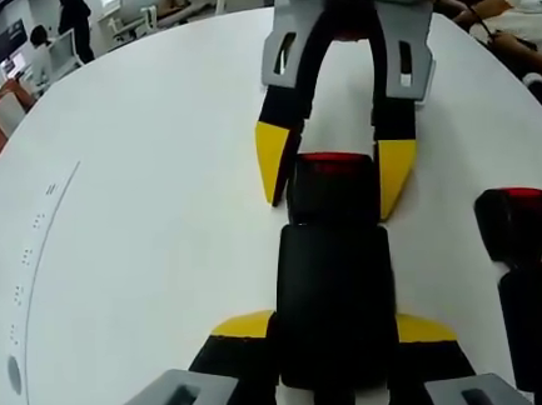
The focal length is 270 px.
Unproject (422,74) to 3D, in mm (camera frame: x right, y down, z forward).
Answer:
(80, -71, 115)

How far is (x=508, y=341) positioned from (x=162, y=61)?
1.660 ft

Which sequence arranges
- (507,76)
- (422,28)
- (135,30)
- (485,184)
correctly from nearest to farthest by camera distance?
1. (422,28)
2. (485,184)
3. (507,76)
4. (135,30)

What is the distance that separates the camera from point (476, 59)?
0.855 feet

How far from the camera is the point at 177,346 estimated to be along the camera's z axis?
124 mm

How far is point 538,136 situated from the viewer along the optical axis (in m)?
0.16

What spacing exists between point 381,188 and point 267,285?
8.3 centimetres

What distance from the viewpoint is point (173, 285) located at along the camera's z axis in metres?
0.14

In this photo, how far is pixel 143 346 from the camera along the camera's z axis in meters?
0.12

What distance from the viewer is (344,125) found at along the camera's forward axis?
0.657ft

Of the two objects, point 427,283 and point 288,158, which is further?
point 288,158

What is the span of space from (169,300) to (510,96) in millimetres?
393

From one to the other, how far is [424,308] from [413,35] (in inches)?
5.94

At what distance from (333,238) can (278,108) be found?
0.08 meters

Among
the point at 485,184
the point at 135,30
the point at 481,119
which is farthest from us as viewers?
the point at 135,30

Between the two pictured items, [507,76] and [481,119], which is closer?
[481,119]

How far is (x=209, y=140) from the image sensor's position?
0.699 ft

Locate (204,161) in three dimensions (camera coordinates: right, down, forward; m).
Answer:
(-0.052, -0.030, 0.200)

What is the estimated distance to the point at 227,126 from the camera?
22.1cm

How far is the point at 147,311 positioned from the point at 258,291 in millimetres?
71

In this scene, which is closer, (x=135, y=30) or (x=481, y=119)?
(x=481, y=119)

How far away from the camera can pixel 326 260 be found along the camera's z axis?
0.11m

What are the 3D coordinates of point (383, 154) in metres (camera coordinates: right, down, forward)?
(0.060, -0.026, 0.132)
